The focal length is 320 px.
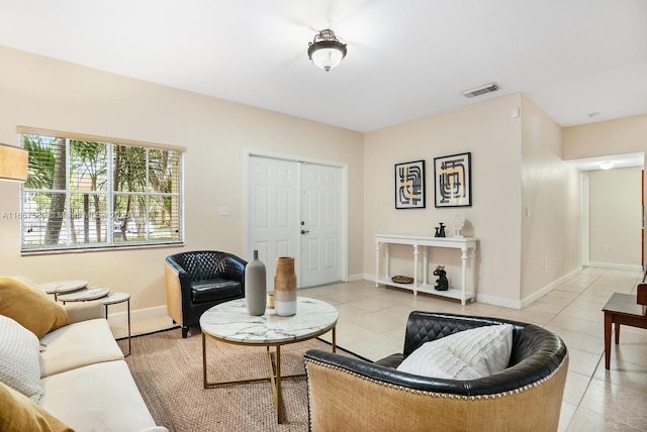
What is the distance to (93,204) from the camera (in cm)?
334

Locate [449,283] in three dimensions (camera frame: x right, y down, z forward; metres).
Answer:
(1.76, 0.94, 4.54)

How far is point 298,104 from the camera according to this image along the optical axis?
430cm

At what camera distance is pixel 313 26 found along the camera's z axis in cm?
254

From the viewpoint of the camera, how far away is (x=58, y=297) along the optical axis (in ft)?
7.84

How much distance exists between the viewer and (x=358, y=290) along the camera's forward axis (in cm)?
493

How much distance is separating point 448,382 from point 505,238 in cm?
369

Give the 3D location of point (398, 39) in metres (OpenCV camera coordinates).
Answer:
(0.63, -1.48, 2.72)

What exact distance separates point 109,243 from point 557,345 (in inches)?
150

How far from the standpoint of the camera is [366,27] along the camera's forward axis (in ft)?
8.38

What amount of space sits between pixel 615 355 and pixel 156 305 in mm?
4329

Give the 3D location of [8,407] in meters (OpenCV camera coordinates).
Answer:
(-0.68, 0.41, 0.70)

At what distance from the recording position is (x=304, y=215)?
505cm

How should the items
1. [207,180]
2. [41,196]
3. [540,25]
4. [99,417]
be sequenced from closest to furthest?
[99,417] < [540,25] < [41,196] < [207,180]

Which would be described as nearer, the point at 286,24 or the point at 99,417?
the point at 99,417

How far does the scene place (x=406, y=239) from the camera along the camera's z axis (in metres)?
4.66

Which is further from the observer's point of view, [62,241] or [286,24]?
[62,241]

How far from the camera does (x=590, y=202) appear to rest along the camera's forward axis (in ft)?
22.8

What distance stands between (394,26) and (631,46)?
2.16 meters

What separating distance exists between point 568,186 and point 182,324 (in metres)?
6.41

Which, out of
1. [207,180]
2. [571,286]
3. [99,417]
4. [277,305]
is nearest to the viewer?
[99,417]

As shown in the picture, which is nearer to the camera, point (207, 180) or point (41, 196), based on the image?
point (41, 196)

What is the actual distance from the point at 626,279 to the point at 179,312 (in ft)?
23.3
